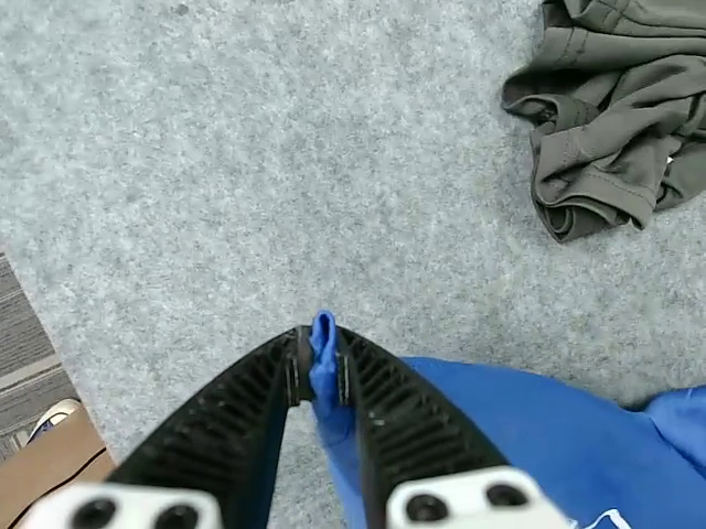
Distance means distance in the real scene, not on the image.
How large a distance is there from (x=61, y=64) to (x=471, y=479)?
28.0 centimetres

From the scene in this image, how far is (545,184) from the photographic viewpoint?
242mm

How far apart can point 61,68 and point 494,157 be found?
23.0cm

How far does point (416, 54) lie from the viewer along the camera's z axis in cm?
25.8

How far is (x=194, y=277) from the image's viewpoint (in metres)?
0.27

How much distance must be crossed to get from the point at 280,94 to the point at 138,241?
0.356 feet

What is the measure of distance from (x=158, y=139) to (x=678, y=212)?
276mm

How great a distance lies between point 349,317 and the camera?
0.27m

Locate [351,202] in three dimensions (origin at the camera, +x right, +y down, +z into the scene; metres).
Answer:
(0.006, -0.030, 0.265)

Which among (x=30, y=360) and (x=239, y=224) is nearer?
(x=239, y=224)

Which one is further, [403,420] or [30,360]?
[30,360]

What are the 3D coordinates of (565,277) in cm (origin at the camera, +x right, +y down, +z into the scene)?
(12.0, 0.9, 26.8)

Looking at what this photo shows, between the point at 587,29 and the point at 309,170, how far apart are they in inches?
6.07

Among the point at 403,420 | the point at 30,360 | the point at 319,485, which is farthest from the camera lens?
the point at 30,360

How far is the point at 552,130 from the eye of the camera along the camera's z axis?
9.58 inches

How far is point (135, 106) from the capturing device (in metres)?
0.26

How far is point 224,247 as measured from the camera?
26.8 cm

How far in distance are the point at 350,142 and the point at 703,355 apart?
0.729 ft

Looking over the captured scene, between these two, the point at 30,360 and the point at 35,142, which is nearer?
the point at 35,142

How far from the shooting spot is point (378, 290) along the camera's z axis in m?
0.27

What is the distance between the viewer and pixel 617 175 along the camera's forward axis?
236 millimetres

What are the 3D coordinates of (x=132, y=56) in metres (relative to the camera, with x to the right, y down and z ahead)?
(-0.106, -0.104, 0.259)

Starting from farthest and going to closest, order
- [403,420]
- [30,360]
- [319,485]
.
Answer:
[30,360]
[319,485]
[403,420]
